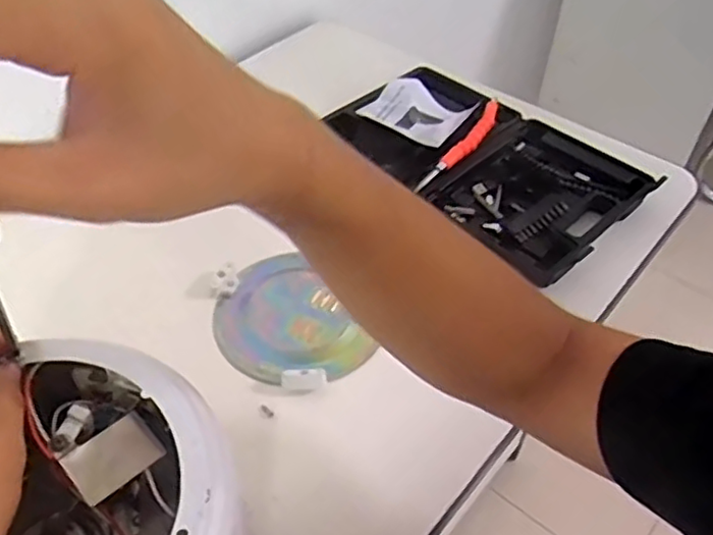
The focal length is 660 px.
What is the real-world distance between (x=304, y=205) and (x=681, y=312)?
1475 mm

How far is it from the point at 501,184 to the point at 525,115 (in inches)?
4.74

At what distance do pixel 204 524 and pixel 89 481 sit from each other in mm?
86

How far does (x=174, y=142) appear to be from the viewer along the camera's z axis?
20.8cm

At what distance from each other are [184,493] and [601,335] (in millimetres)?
246

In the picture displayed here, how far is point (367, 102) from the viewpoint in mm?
801

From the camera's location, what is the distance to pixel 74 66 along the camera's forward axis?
0.602 ft

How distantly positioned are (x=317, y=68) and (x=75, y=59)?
2.657 ft

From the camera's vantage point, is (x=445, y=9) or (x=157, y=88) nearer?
(x=157, y=88)

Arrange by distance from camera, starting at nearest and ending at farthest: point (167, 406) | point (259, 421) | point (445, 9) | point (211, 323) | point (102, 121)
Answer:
point (102, 121)
point (167, 406)
point (259, 421)
point (211, 323)
point (445, 9)

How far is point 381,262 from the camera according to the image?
310 millimetres

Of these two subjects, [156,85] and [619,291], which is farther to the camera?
[619,291]

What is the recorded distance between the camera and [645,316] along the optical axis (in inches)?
62.01

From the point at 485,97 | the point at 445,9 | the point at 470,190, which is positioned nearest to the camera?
the point at 470,190

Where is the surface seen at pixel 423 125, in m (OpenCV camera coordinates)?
(0.079, -0.167, 0.787)

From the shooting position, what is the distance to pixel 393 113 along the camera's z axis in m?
0.778

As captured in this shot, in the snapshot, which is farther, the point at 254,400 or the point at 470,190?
the point at 470,190

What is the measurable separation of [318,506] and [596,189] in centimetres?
44.0

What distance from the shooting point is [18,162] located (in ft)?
0.638

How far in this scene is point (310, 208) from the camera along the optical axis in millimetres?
266

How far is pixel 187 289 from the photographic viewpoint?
61.6 centimetres

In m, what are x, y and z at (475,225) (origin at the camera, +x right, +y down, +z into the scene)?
(0.121, -0.043, 0.680)

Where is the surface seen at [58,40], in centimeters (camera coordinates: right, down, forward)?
(-7.9, -6.1, 17.7)
